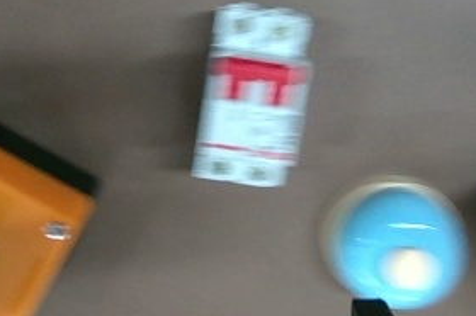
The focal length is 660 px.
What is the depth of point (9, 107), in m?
0.34
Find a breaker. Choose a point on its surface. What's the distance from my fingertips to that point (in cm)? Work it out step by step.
Where the fingertips would meet: at (158, 313), depth: about 16.4 cm
Breaker: at (252, 95), depth: about 26.3 cm
Ahead = object depth - fingertip depth = 26.3 - 16.4 = 9.9 cm
Right of the fingertips: about 3.1 cm
Down from the fingertips: about -5.1 cm
Distance = sqrt(ahead^2 + right^2 + down^2) = sqrt(9.9^2 + 3.1^2 + (-5.1)^2) = 11.6 cm
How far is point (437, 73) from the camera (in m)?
0.33
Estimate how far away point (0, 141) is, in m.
0.32
